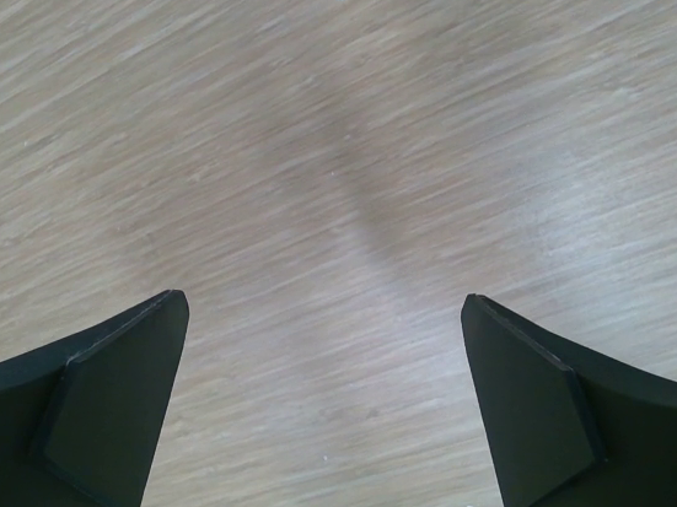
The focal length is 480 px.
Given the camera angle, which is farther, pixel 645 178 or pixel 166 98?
pixel 166 98

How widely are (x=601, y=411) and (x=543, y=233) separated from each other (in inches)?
8.94

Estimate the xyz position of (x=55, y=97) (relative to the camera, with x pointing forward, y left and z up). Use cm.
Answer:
(32.0, 19.2, 10.6)

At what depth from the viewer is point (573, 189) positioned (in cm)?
27.7

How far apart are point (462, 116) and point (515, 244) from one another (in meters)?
0.082

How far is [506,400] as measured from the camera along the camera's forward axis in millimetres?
114

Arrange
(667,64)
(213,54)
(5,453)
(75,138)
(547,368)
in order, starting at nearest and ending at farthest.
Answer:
(5,453) → (547,368) → (667,64) → (213,54) → (75,138)

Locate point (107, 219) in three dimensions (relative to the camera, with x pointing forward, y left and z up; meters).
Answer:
(0.331, 0.161, 0.024)

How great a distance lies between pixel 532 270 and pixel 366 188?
0.365 feet

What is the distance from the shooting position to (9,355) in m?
0.368

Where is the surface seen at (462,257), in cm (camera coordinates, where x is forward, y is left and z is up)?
(29.5, -7.6, -0.2)

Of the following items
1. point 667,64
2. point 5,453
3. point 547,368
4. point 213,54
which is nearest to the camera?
point 5,453

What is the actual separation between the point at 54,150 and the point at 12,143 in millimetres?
34

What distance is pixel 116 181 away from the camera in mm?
324

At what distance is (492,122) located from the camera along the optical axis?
27.7 centimetres

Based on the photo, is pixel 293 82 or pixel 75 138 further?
pixel 75 138

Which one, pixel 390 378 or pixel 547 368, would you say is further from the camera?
pixel 390 378

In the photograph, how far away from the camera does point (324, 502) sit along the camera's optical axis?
34.5cm

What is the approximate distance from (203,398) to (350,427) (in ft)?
0.354

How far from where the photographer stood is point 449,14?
270 mm

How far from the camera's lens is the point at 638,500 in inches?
2.68

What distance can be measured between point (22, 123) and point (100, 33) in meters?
0.086

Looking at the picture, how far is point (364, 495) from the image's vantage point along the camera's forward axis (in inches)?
13.32
